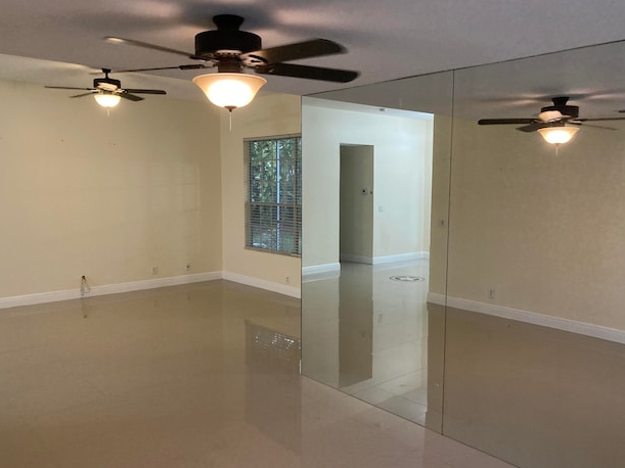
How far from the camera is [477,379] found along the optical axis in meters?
3.98

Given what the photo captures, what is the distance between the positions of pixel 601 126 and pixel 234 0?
8.49 feet

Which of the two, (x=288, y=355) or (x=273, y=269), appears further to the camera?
(x=273, y=269)

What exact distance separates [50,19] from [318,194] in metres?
5.35

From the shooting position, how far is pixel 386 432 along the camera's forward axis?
320 centimetres

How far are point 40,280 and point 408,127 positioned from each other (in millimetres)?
5149

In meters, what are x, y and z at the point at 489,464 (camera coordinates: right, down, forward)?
(1.03, 1.34, 2.86)

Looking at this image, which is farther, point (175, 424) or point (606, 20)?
point (175, 424)

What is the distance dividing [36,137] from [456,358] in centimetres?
580

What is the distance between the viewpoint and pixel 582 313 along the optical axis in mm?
3660

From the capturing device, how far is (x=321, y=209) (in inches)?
292

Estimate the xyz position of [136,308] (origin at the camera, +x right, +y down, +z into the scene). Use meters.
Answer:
(-2.29, 0.96, 6.34)

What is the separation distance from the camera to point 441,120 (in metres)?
3.83

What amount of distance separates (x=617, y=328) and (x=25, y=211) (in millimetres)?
6621

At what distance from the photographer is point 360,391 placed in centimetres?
384

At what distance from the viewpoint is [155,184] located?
24.7 feet

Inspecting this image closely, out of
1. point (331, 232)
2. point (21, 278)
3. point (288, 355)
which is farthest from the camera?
point (331, 232)

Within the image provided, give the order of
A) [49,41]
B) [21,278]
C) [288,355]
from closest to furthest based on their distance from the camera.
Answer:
1. [49,41]
2. [288,355]
3. [21,278]

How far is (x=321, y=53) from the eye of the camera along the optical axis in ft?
7.16

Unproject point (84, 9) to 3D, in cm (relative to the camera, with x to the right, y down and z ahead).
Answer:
(-100, -99, 214)

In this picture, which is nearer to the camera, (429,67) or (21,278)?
(429,67)

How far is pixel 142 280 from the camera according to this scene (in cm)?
746

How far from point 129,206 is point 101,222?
463 mm
